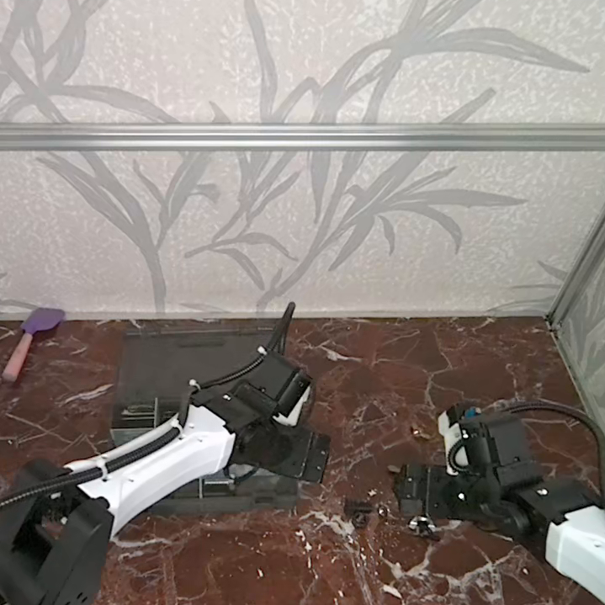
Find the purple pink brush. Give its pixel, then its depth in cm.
(44, 317), 125.5 cm
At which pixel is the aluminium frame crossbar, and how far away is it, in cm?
(588, 139), 96.5 cm
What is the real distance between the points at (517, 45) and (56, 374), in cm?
91.8
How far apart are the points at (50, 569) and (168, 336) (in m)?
0.76
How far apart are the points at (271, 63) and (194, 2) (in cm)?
13.5
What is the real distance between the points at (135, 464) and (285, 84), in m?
0.66
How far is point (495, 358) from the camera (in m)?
1.18
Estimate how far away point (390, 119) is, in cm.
97.4
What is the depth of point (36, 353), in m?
1.18
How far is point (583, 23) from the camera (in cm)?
86.6
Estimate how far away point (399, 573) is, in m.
0.91
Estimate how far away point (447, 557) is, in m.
0.93
